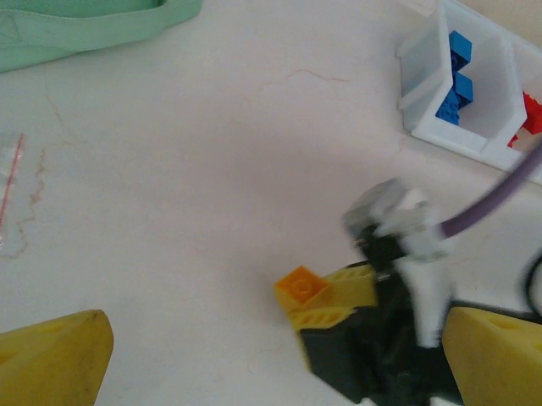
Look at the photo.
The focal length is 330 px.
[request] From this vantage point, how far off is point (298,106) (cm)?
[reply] 37.0 centimetres.
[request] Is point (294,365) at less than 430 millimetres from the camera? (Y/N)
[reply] Y.
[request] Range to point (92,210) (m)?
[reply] 0.259 metres.
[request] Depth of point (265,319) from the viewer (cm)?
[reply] 28.7 centimetres.
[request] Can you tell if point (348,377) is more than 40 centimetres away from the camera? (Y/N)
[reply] N.
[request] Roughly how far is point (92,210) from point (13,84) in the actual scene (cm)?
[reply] 12.0 centimetres.
